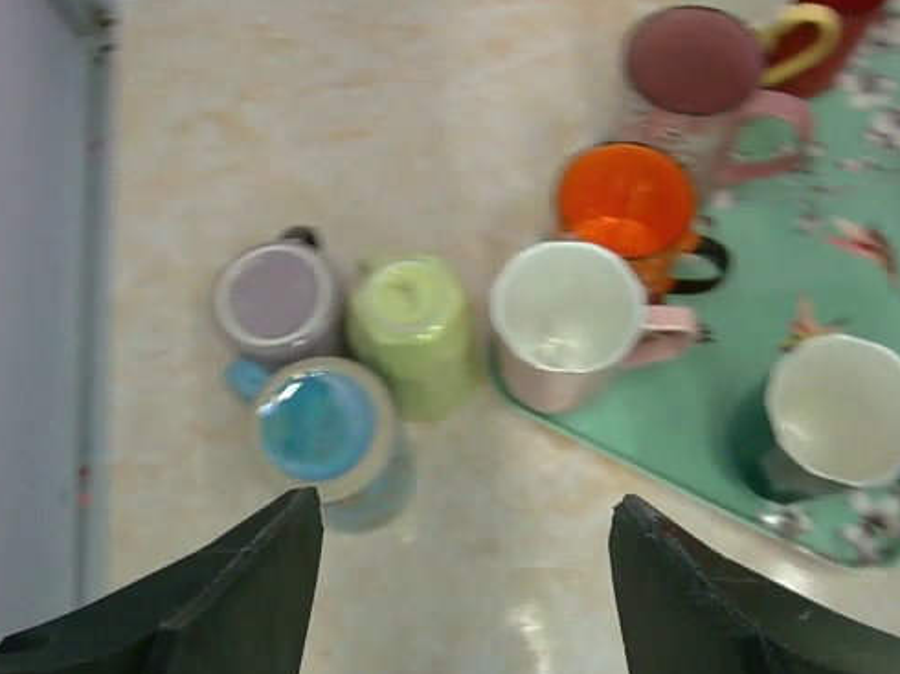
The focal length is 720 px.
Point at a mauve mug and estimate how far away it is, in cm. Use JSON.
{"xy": [276, 296], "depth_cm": 44.5}
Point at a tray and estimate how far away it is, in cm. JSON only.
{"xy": [893, 241], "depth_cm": 52.4}
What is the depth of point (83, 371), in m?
0.57
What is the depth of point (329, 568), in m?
0.48
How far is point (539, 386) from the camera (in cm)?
42.4
